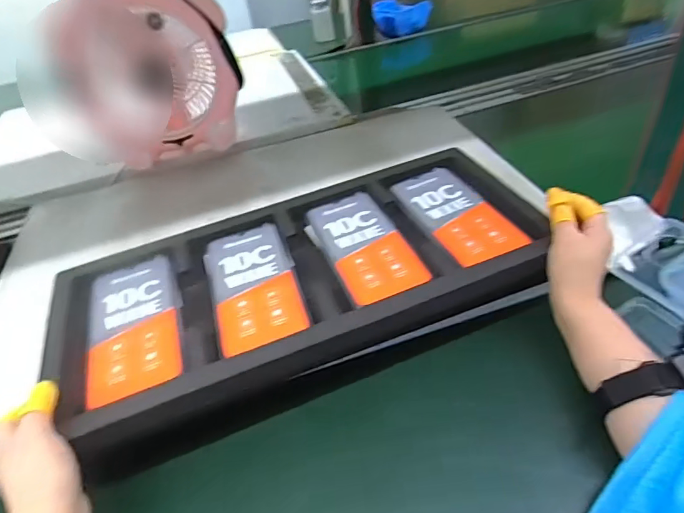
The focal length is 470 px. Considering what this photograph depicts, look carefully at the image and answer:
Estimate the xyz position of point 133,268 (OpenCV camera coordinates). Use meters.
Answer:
(-0.218, 0.013, 0.502)

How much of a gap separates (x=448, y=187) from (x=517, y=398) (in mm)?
241

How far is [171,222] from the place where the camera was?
0.69 meters

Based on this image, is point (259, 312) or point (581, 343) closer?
point (581, 343)

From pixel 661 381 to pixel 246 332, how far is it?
332 mm

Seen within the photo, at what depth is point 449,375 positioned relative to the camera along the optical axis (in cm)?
44.4

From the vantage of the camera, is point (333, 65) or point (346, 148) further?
point (333, 65)

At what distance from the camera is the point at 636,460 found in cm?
30.2

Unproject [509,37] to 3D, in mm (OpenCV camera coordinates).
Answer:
(750, -977, 2043)

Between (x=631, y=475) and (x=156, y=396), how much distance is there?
0.35 meters

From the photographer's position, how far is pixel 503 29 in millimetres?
2080

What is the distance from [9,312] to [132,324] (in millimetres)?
240

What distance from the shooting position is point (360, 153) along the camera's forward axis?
823mm

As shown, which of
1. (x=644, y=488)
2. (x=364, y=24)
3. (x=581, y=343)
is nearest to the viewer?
(x=644, y=488)

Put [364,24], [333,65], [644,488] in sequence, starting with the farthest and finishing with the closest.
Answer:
[333,65], [364,24], [644,488]

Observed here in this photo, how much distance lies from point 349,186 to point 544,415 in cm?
32.0

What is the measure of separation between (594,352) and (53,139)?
3.713 ft

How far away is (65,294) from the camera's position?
1.571 ft

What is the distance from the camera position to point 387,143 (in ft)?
2.68

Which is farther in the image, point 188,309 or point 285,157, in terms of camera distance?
point 285,157

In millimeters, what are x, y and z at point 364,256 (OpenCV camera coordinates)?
(23, 0, 466)

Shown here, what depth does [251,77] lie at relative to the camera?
1.09 metres

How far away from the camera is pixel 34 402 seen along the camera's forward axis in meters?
0.35
